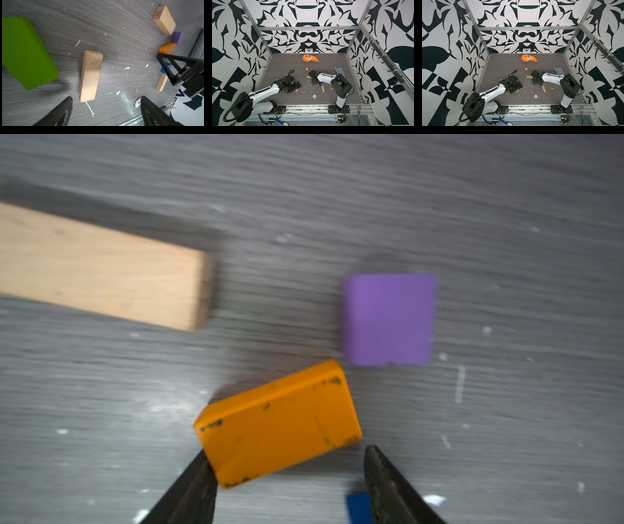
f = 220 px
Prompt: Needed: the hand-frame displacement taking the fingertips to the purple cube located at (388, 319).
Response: right 32mm, then up 57mm, then forward 8mm

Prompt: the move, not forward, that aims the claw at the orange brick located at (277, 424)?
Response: left 7mm, then up 26mm

